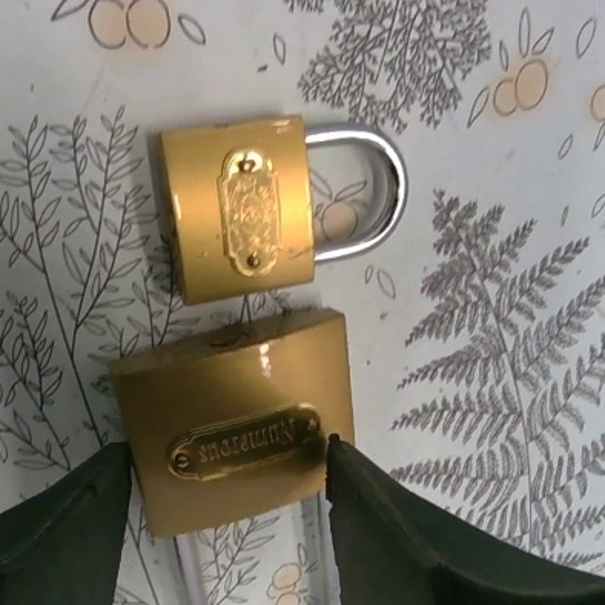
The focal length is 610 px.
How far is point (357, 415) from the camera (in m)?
0.169
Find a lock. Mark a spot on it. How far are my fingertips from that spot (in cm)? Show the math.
Where the fingertips would meet: pixel (226, 453), depth: about 14.9 cm
Lock: pixel (237, 177), depth: about 12.4 cm
Ahead = object depth - fingertip depth = 12.4 - 14.9 = -2.5 cm
Right of the fingertips: about 0.2 cm
Down from the fingertips: about -6.0 cm
Distance = sqrt(ahead^2 + right^2 + down^2) = sqrt((-2.5)^2 + 0.2^2 + (-6.0)^2) = 6.5 cm
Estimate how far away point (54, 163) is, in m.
0.125
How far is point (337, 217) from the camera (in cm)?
14.6
